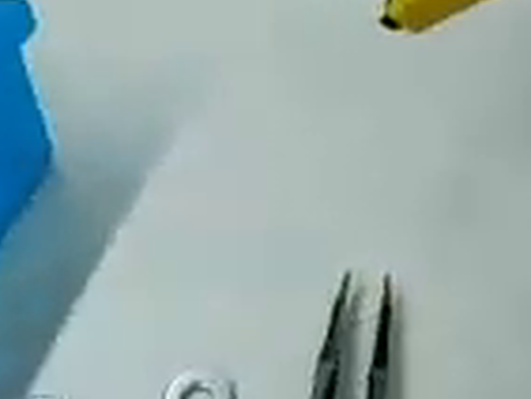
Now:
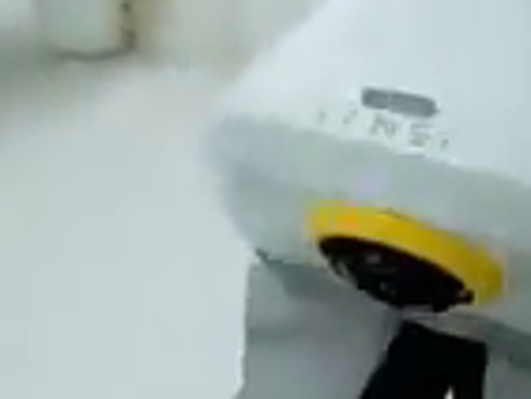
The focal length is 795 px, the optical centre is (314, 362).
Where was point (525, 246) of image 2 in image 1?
moved
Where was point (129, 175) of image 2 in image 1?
out of view
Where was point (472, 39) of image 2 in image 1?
out of view
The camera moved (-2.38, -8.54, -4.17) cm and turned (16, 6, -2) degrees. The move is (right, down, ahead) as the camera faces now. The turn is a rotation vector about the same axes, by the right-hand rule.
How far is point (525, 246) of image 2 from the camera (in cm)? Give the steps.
Match in image 1: it moved, so can't triangulate
Depth by eye ≈ 9.1 cm
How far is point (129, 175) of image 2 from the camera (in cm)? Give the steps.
Match in image 1: out of view, so can't triangulate
Depth by eye ≈ 49.4 cm
